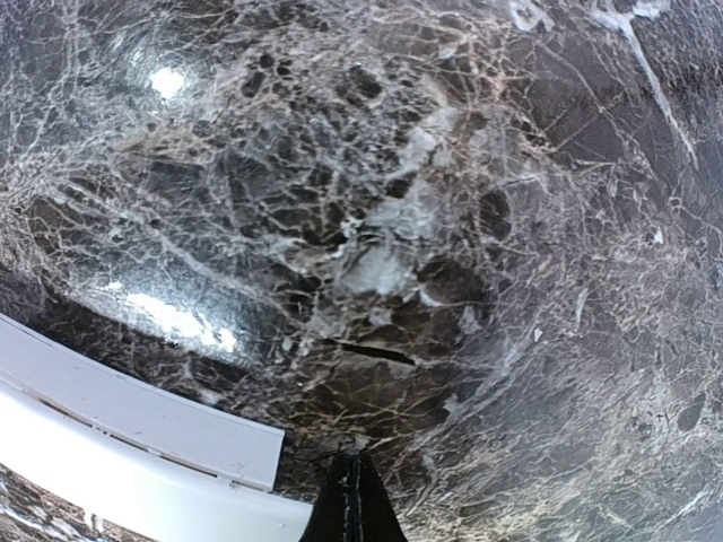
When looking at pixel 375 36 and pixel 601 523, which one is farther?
pixel 601 523

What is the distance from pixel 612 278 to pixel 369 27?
0.083m

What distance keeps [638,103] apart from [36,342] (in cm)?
16.9

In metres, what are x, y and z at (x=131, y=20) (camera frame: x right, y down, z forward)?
(-0.050, -0.057, 0.065)

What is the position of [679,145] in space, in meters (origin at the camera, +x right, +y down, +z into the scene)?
(0.090, -0.035, 0.076)

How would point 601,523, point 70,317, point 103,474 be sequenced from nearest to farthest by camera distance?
point 103,474
point 70,317
point 601,523

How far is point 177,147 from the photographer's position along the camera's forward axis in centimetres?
7.4

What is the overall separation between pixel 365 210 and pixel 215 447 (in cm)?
6.0

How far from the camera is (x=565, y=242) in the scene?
8.1cm

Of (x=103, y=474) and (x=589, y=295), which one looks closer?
(x=103, y=474)

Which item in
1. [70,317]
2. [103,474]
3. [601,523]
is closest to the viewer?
[103,474]

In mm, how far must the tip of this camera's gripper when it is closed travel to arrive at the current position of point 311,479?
13

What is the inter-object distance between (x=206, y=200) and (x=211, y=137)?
0.013 meters

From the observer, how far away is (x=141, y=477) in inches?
2.42

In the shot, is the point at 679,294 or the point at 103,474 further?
the point at 679,294

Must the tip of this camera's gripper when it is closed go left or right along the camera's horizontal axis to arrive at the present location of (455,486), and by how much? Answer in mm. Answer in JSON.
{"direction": "right", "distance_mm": 30}

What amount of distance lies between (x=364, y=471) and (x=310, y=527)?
2.2cm

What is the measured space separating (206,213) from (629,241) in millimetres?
103

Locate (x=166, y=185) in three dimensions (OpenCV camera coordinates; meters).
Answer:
(-0.040, -0.019, 0.076)

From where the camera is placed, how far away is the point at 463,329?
0.281 feet

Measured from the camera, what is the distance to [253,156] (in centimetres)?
7.5

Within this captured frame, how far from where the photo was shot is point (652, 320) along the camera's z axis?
88 mm

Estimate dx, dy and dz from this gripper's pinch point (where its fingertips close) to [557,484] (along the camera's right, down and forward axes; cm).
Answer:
(6.7, 1.8, 0.8)

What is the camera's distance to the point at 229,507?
0.064 metres

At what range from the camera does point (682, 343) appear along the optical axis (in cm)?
9.1

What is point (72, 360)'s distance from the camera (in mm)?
79

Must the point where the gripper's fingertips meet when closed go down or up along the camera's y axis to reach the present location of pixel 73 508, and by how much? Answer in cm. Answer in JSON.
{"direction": "down", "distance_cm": 3.7}
